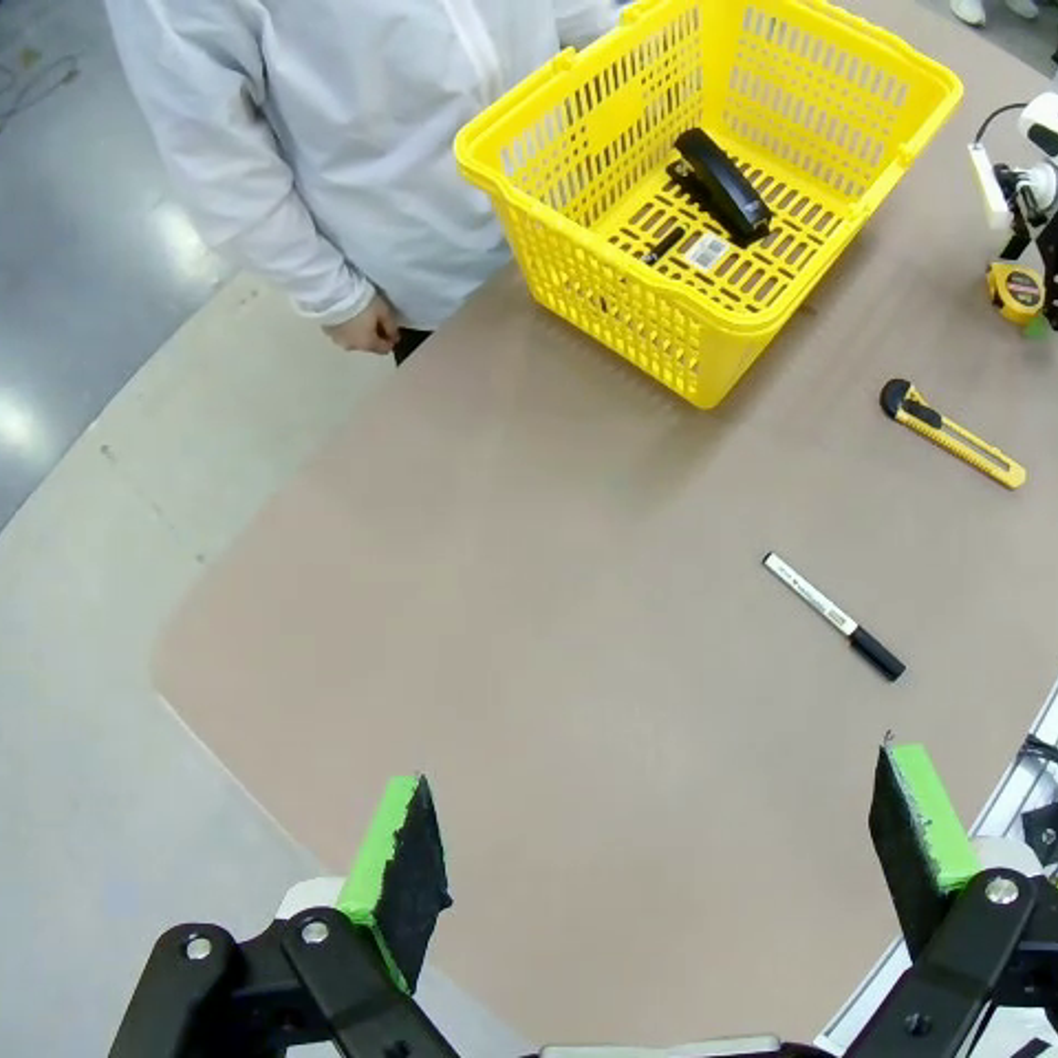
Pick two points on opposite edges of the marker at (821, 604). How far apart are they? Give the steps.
Real span ≈ 13.9 cm
Edge pixels: (766, 556), (901, 676)
Span in pixels = √((901 − 766)² + (676 − 556)²) = 181 px
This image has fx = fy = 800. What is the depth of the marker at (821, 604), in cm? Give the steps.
Depth = focal length × real span / span in pixels = 800 × 13.9 / 181 = 61.4 cm
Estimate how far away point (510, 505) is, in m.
0.617
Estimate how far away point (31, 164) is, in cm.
195.7
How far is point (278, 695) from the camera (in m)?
0.572
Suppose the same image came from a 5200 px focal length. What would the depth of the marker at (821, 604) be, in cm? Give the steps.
Depth = focal length × real span / span in pixels = 5200 × 13.9 / 181 = 399.3 cm
